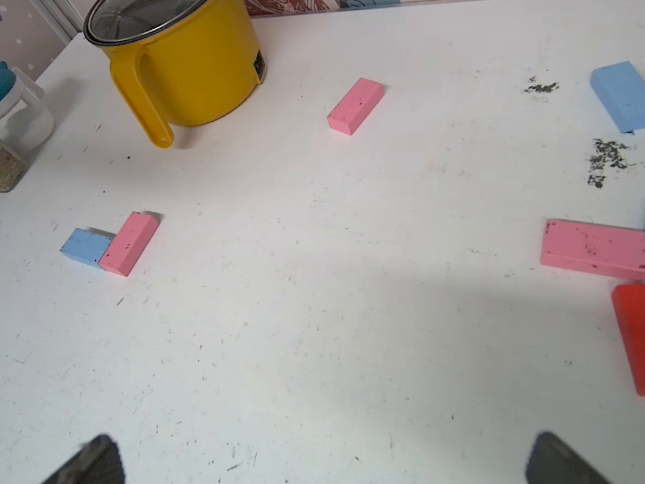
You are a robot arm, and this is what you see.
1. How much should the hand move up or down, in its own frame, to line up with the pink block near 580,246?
Down: 52 mm.
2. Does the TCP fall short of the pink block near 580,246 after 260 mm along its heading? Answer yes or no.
No.
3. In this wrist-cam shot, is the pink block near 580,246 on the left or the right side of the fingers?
Right.
